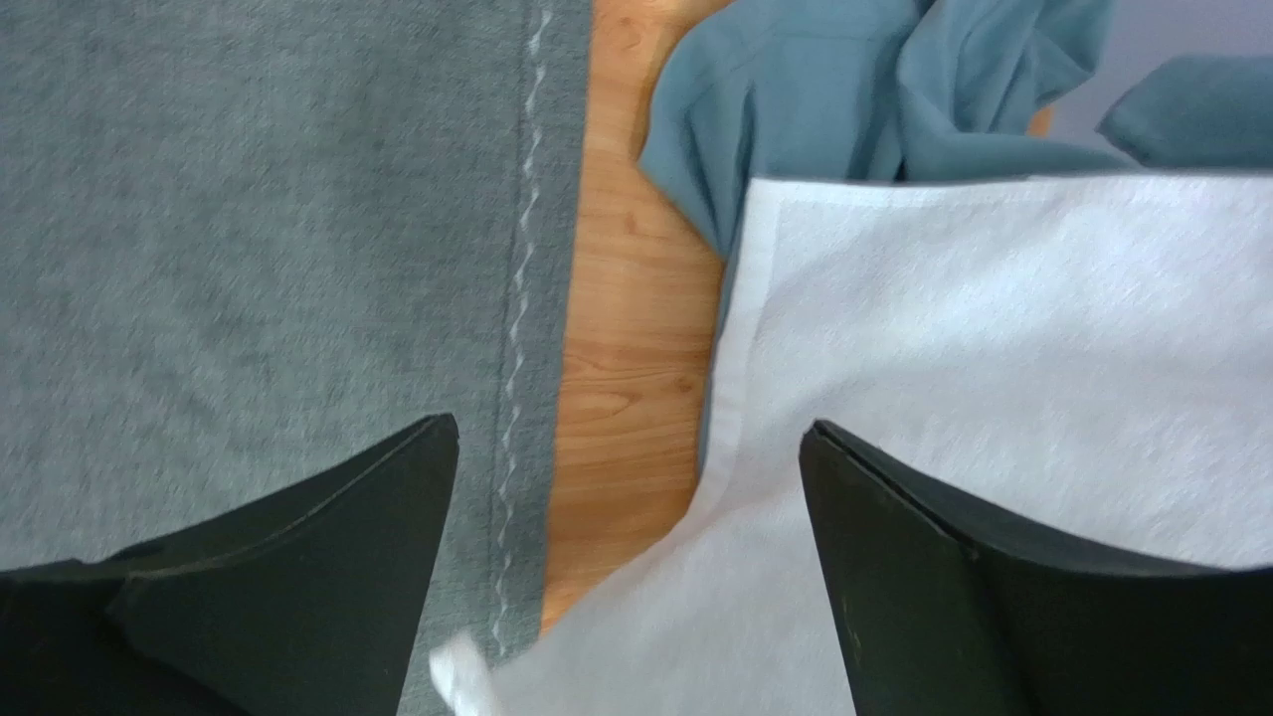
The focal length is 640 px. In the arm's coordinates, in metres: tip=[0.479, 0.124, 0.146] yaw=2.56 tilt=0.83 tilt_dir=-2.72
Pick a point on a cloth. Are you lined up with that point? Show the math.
Cloth: at (1018, 324)
Spot straight below the gripper: (470, 344)
Error right in the picture: about 0.188 m
Error up in the picture: about 0.007 m
Picture right, in the arm's axes = (cos(yaw), sin(yaw)) = (cos(2.56), sin(2.56)) = (-0.836, 0.549)
Picture up, in the arm's axes = (-sin(yaw), cos(yaw)) = (-0.549, -0.836)
Move = error right * picture right + error up * picture up = 0.188 * (-0.836, 0.549) + 0.007 * (-0.549, -0.836) = (-0.161, 0.097) m
New position = tip + move = (0.479, 0.124) + (-0.161, 0.097) = (0.318, 0.221) m
Distance to move = sqrt((-0.161)^2 + 0.097^2) = 0.188 m
Lined up (within 0.02 m)? 0.188 >= 0.02, so no
